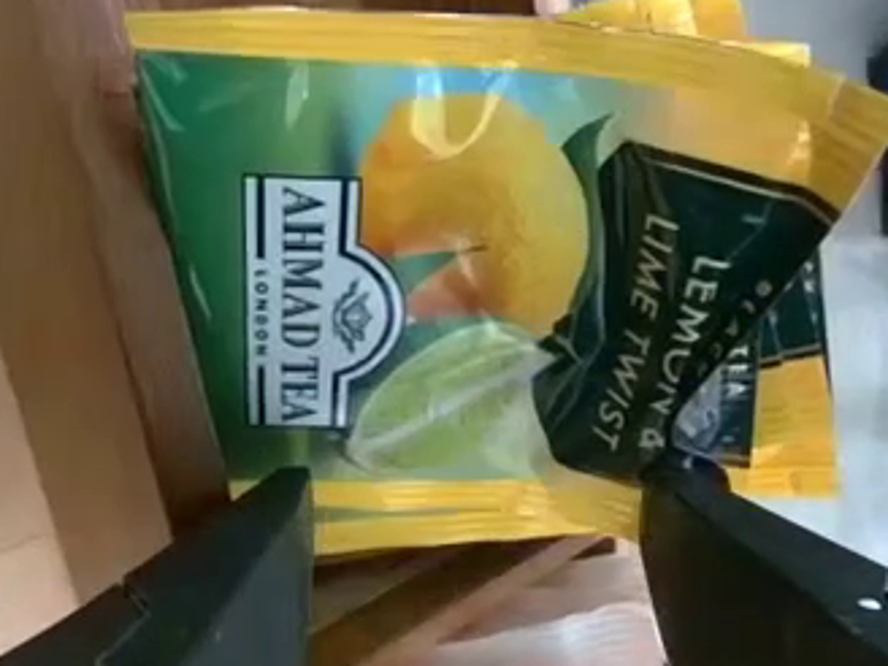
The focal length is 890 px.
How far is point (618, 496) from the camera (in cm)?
11.4
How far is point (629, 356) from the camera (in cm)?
10.9
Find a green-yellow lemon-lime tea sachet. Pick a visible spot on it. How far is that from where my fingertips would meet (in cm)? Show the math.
Where the fingertips would meet: at (495, 520), depth ~ 10.9 cm
Green-yellow lemon-lime tea sachet: at (502, 207), depth ~ 10.5 cm
Ahead = object depth - fingertip depth = 10.5 - 10.9 = -0.4 cm
Right of the fingertips ~ 0.0 cm
Down from the fingertips ~ -3.8 cm
Distance = sqrt(ahead**2 + right**2 + down**2) = sqrt((-0.4)**2 + 0.0**2 + (-3.8)**2) = 3.8 cm
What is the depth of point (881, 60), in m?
2.067
